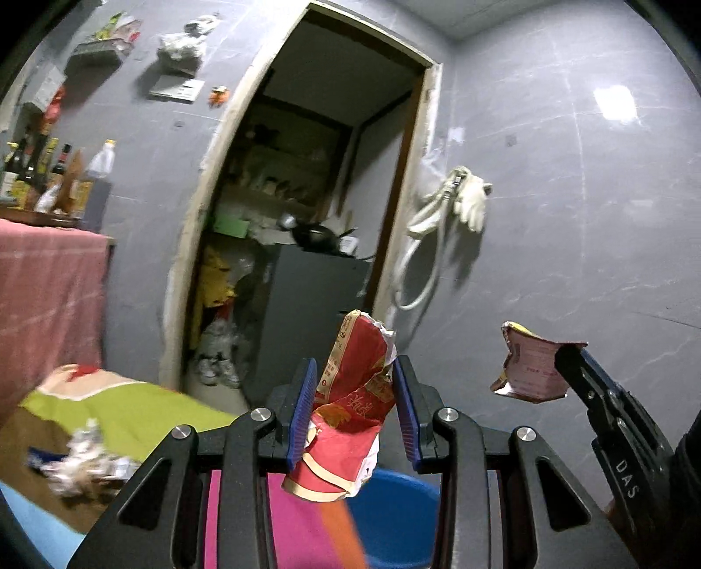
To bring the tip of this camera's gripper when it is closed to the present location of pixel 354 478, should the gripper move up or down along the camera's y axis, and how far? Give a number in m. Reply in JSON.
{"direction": "down", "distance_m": 0.036}

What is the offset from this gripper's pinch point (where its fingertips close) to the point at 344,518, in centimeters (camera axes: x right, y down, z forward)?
(-0.8, 21.0, 8.8)

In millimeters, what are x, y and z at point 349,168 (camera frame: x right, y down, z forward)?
(-21, -990, 1943)

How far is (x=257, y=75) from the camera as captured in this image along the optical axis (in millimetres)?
618

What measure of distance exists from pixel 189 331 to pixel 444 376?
1.397 meters

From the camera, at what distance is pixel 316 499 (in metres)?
0.077

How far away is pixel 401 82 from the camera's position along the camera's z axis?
4.211 feet

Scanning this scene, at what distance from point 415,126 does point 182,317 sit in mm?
1137

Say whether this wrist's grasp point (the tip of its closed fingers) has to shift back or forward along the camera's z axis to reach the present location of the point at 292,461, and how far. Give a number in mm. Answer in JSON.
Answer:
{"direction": "back", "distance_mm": 68}

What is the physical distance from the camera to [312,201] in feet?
6.623

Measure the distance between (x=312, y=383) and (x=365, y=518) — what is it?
0.558m

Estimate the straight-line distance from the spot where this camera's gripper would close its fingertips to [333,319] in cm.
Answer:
115.7

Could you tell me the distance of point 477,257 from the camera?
784 mm

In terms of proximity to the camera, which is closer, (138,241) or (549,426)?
(549,426)

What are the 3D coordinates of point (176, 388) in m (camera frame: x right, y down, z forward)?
(-0.565, 0.301, 0.694)

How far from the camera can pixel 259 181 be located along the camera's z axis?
1.819 m

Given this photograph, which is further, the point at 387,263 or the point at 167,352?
the point at 387,263

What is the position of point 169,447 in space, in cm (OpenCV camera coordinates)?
(-5.1, 4.3, 5.3)

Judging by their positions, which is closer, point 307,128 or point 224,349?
point 224,349

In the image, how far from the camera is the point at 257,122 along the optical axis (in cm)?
171.5

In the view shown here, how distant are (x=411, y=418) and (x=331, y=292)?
1190 mm

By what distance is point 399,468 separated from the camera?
867 millimetres

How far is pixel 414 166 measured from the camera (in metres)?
0.938

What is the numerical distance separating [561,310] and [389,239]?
2.161 feet

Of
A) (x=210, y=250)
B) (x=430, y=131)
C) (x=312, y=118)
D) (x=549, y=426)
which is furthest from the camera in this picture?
(x=312, y=118)

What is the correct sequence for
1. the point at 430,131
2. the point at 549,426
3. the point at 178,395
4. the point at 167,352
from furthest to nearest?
1. the point at 430,131
2. the point at 167,352
3. the point at 549,426
4. the point at 178,395

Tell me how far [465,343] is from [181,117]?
1108mm
